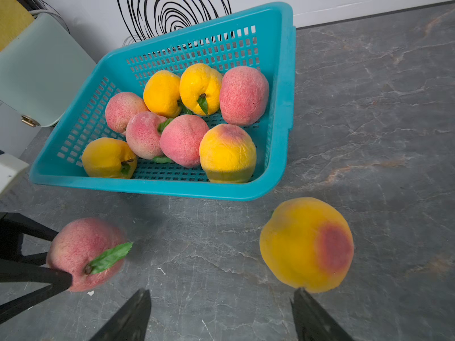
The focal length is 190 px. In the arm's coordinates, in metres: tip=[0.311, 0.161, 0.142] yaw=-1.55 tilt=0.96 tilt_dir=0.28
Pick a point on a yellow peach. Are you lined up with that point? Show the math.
Yellow peach: pixel (305, 238)
Spot straight below the gripper: (265, 273)
Offset right in the image ≈ 0.045 m
Offset up in the image ≈ 0.024 m
Image right, in the arm's axes = (cos(yaw), sin(yaw)) = (cos(-1.55), sin(-1.55)) = (0.021, -1.000)
Image up, in the arm's axes = (-sin(yaw), cos(yaw)) = (1.000, 0.021)
Move = offset right × image right + offset up × image up = 0.045 × (0.021, -1.000) + 0.024 × (1.000, 0.021) = (0.025, -0.044) m
New position = tip + move = (0.311, 0.161) + (0.025, -0.044) = (0.336, 0.117) m
Distance to move = √(0.025² + (-0.044)²) = 0.051 m
Lined up (within 0.02 m)? 0.051 ≥ 0.02, so no
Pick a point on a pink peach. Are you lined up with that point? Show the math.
Pink peach: pixel (184, 131)
Spot straight below the gripper: (265, 273)
Offset right in the image ≈ -0.085 m
Offset up in the image ≈ 0.159 m
Image right, in the arm's axes = (cos(yaw), sin(yaw)) = (cos(-1.55), sin(-1.55)) = (0.021, -1.000)
Image up, in the arm's axes = (-sin(yaw), cos(yaw)) = (1.000, 0.021)
Move = offset right × image right + offset up × image up = -0.085 × (0.021, -1.000) + 0.159 × (1.000, 0.021) = (0.157, 0.088) m
New position = tip + move = (0.311, 0.161) + (0.157, 0.088) = (0.468, 0.249) m
Distance to move = √(0.157² + 0.088²) = 0.180 m
Lined up (within 0.02 m)? 0.180 ≥ 0.02, so no
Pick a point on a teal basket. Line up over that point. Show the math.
Teal basket: pixel (250, 38)
Spot straight below the gripper: (265, 273)
Offset right in the image ≈ 0.014 m (measured in the arm's xy plane; from this camera angle, the point appears left of the landing spot)
Offset up in the image ≈ 0.298 m
Image right, in the arm's axes = (cos(yaw), sin(yaw)) = (cos(-1.55), sin(-1.55)) = (0.021, -1.000)
Image up, in the arm's axes = (-sin(yaw), cos(yaw)) = (1.000, 0.021)
Move = offset right × image right + offset up × image up = 0.014 × (0.021, -1.000) + 0.298 × (1.000, 0.021) = (0.298, -0.008) m
New position = tip + move = (0.311, 0.161) + (0.298, -0.008) = (0.609, 0.153) m
Distance to move = √(0.298² + (-0.008)²) = 0.298 m
Lined up before the move (within 0.02 m)? 0.298 ≥ 0.02, so no
